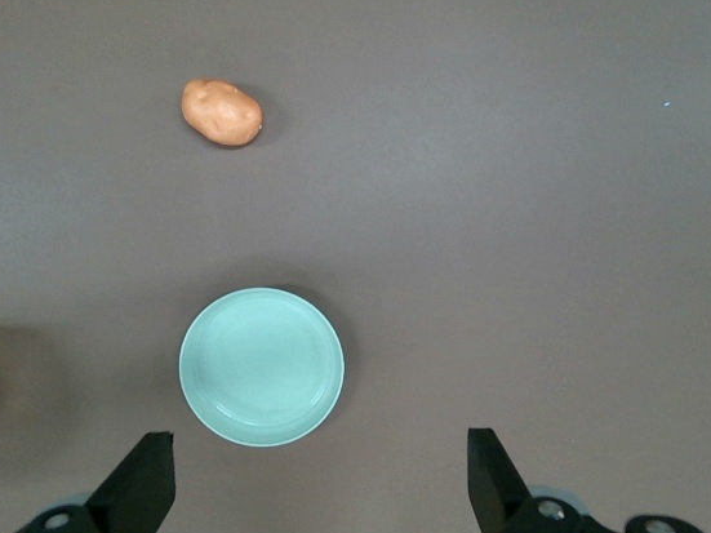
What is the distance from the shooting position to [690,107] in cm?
61.1

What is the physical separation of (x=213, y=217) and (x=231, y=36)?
216 millimetres

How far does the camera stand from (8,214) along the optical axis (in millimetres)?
596

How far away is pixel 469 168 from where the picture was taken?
2.001 ft

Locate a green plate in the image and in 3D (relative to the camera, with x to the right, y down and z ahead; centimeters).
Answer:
[260, 365], at (-11.9, 12.3, 62.2)

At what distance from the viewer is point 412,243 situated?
61.8 cm

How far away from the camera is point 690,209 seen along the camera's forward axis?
0.627 metres

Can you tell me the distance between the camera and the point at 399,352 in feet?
2.081

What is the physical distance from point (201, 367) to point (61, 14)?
1.474 feet

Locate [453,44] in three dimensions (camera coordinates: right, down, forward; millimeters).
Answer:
(118, -268, 591)

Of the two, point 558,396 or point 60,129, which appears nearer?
point 60,129

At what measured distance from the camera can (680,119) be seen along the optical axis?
61.2cm

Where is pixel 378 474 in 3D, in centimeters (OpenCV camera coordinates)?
(3.0, 27.1, 65.3)

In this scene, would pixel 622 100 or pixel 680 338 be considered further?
pixel 680 338

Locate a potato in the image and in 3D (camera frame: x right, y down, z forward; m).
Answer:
(223, 112), at (-0.144, -0.168, 0.539)

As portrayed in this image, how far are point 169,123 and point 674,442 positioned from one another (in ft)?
2.526

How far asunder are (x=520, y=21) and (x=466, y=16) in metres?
0.067

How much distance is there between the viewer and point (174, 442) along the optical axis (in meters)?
0.637
